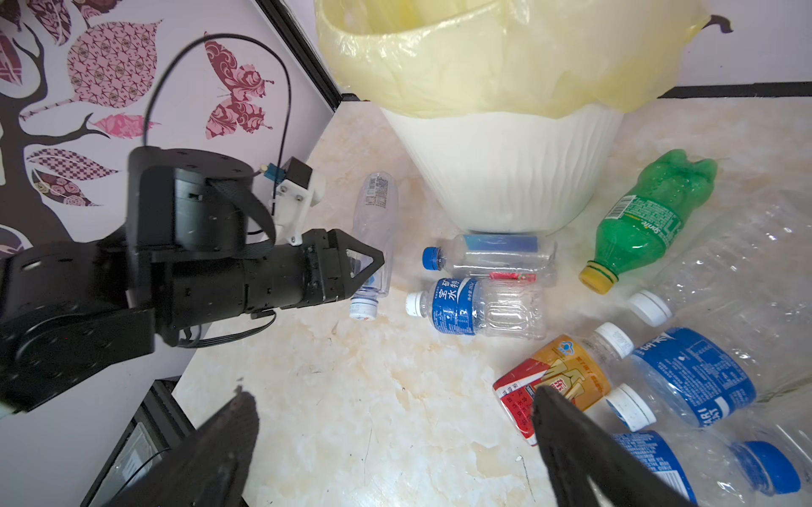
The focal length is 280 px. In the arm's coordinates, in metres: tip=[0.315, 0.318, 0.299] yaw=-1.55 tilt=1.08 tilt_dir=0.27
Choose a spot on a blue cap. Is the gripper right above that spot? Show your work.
Blue cap: at (432, 252)
Going straight down, the gripper lands at: (500, 419)
Gap right in the image ≈ -0.046 m
Gap up in the image ≈ 0.187 m
Image right, in the arm's axes = (cos(yaw), sin(yaw)) = (cos(-1.55), sin(-1.55)) = (0.021, -1.000)
Image up, in the arm's axes = (-sin(yaw), cos(yaw)) = (1.000, 0.021)
Move = gap right × image right + gap up × image up = -0.046 × (0.021, -1.000) + 0.187 × (1.000, 0.021) = (0.186, 0.050) m
Goal = tip + move = (0.315, 0.318) + (0.186, 0.050) = (0.501, 0.368) m
Distance to move = √(0.186² + 0.050²) = 0.193 m
Lined up (within 0.02 m)? 0.193 ≥ 0.02, so no
